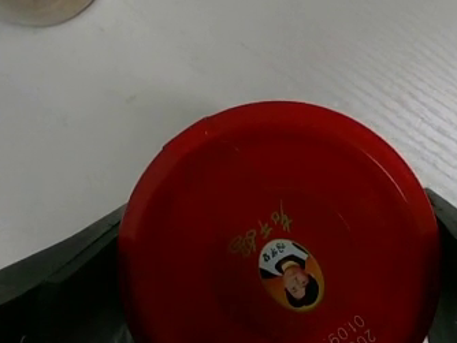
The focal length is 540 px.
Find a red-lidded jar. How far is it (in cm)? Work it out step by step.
Position in the image: (279, 234)
Opposite edges: (121, 264), (439, 264)
Apparent span = 439 - 121 = 318 px
True span: about 6.3 cm
Depth = focal length * true span / apparent span = 540 * 6.3 / 318 = 10.7 cm
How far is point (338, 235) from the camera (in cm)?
10.6
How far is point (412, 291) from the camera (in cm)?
10.5
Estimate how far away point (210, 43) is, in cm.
24.3
